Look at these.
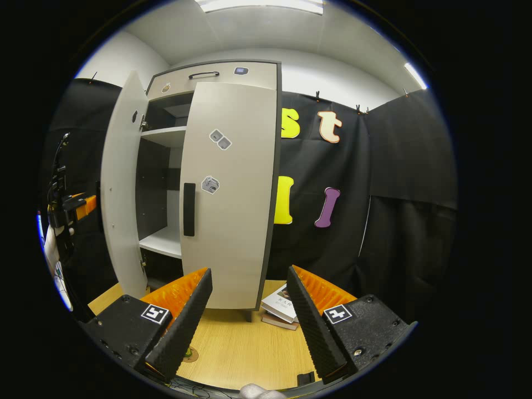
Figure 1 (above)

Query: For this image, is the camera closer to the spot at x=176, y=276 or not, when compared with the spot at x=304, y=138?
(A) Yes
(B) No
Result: A
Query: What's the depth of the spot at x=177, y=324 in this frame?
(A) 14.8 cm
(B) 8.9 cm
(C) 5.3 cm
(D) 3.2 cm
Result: C
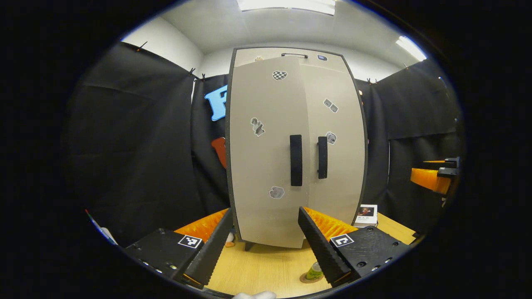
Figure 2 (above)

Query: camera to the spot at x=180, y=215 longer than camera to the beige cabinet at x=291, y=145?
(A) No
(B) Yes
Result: B
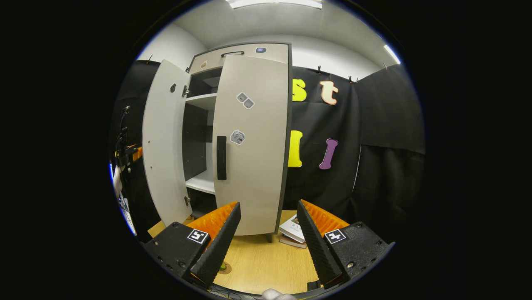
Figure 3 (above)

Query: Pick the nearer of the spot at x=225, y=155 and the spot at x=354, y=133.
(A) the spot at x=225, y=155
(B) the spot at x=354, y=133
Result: A
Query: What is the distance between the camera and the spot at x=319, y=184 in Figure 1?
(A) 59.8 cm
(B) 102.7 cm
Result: B
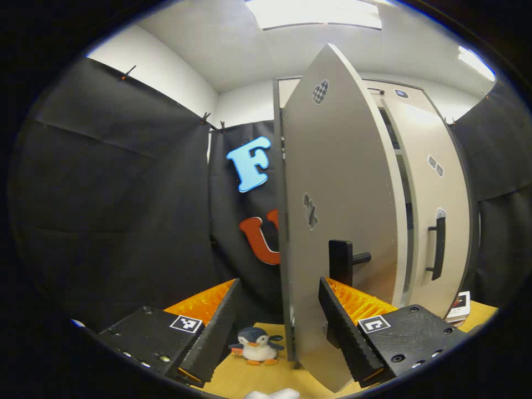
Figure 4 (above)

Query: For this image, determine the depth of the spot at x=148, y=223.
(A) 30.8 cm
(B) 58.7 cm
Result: B
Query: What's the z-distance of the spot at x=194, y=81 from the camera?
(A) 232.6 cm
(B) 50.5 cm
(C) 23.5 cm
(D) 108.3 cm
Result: D
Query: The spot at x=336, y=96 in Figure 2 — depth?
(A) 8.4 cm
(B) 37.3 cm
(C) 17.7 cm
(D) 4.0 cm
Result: B
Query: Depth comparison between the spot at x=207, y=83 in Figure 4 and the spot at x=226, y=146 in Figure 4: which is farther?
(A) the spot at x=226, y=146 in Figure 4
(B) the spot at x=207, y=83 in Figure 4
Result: B
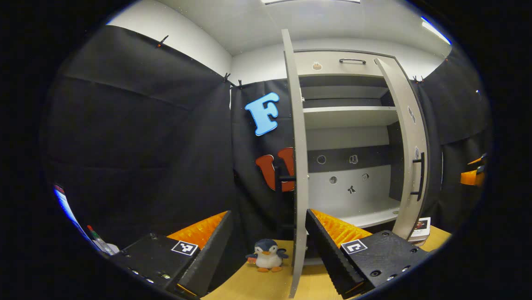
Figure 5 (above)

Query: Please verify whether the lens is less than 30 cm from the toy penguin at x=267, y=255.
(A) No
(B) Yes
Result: A
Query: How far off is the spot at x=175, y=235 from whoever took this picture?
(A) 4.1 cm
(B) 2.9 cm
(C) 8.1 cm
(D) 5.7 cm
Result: C
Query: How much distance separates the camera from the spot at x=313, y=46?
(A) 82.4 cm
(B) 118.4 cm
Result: B
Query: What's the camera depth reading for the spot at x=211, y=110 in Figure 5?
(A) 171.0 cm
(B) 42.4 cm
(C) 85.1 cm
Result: C
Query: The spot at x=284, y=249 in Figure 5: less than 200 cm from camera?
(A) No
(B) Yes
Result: B
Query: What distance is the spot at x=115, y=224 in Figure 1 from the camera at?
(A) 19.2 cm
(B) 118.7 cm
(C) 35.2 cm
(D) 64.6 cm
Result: C
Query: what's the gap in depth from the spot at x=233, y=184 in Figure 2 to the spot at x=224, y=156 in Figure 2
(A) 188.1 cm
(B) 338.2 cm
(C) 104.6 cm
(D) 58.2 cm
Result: D
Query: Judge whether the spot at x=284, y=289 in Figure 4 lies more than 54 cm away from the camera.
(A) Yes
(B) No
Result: B
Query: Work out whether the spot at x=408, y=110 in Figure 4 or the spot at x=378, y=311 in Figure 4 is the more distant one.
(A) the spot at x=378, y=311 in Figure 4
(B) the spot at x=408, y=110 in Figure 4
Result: B
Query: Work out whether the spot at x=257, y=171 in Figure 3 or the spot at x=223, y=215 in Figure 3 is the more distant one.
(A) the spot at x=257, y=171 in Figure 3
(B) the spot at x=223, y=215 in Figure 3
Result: A
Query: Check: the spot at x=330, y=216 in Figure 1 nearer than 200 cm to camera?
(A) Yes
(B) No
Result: A
